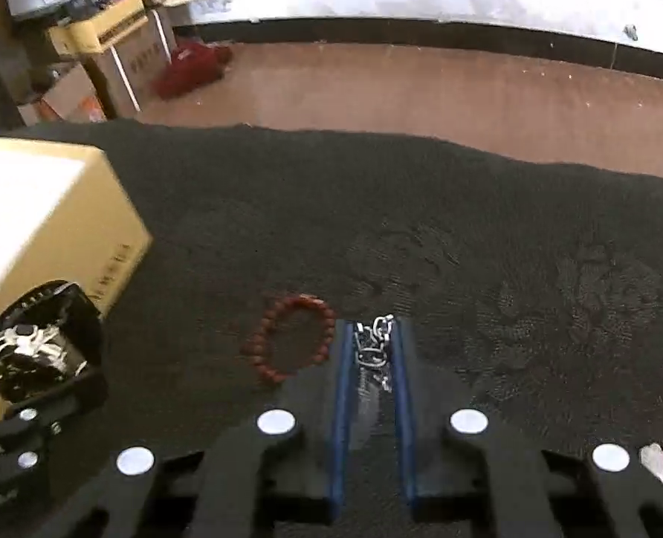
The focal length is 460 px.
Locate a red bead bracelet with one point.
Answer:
(296,342)

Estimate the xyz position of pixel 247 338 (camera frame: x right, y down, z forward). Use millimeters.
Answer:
(-62, 51, 326)

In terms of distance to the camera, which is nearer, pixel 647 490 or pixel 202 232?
pixel 647 490

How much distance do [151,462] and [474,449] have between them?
0.058m

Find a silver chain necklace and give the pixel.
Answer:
(371,354)

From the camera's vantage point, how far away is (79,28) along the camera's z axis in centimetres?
109.9

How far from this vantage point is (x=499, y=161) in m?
0.402

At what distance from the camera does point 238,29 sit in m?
1.577

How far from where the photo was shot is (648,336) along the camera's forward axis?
27.2cm

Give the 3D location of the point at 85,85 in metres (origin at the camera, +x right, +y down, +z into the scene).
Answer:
(-0.775, -0.538, 1.178)

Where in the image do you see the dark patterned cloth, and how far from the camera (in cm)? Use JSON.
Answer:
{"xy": [557, 257], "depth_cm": 32.6}

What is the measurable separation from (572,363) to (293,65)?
1.444 meters

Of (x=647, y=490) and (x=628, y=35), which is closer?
(x=647, y=490)

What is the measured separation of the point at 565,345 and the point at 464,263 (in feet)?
0.328

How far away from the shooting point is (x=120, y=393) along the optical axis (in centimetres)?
30.9

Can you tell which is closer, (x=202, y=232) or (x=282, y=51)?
(x=202, y=232)

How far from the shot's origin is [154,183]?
0.449 m

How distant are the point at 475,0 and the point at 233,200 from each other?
1.278 m

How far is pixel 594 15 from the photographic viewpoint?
3.685 feet

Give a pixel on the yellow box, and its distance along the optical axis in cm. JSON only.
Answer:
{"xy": [21, 220], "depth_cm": 34.7}

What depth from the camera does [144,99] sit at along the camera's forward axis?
56.30 inches
